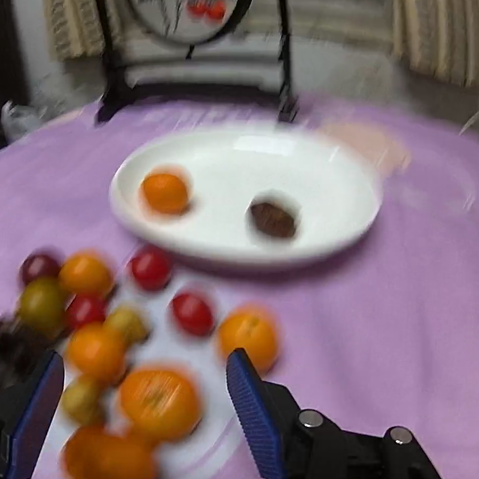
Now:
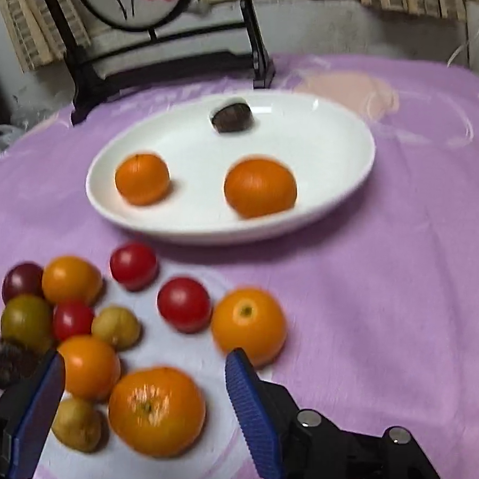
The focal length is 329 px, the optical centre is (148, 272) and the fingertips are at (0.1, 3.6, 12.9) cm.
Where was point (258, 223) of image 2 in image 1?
[267, 251]
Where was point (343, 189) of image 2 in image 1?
[346, 234]
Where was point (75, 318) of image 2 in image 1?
[88, 312]
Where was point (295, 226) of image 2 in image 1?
[298, 260]
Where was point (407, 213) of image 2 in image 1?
[399, 265]
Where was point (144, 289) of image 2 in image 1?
[156, 294]
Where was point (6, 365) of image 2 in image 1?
[17, 347]
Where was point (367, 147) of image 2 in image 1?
[373, 200]
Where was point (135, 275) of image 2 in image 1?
[149, 280]
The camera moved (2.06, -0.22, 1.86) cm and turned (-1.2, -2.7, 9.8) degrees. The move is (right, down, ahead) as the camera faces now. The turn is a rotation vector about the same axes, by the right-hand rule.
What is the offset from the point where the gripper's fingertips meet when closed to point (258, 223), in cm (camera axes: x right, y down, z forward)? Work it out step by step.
Match in image 1: (267, 251)
Lens distortion: too large to triangulate
Depth by eye ~ 17.2 cm
Right of the camera ~ 6.1 cm
Down from the camera ~ -2.7 cm
Offset = (right, down, depth) - fingertips = (6.1, -2.7, 17.2) - (0.1, 3.6, 12.9) = (6.0, -6.3, 4.3) cm
Between the fingers? no
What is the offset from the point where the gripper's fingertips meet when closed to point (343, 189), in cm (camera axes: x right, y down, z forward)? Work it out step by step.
Match in image 1: (346, 234)
Lens distortion: too large to triangulate
Depth by eye ~ 16.8 cm
Right of the camera ~ 11.8 cm
Down from the camera ~ -5.0 cm
Offset = (right, down, depth) - fingertips = (11.8, -5.0, 16.8) - (0.1, 3.6, 12.9) = (11.7, -8.6, 3.9) cm
Between the fingers? no
